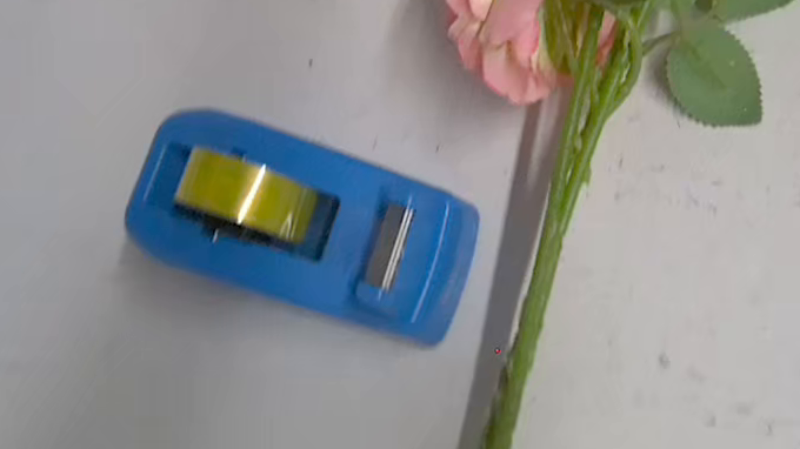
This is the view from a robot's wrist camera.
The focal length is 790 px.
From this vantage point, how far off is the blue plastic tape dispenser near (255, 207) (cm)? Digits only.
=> 25.9
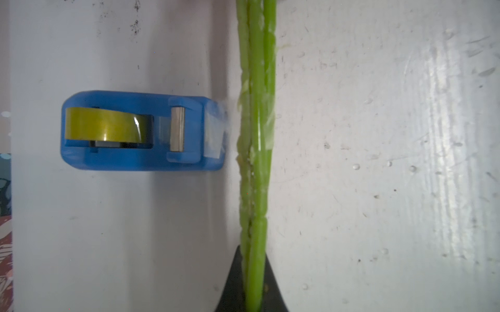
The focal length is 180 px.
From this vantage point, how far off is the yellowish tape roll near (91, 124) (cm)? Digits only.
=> 10.5
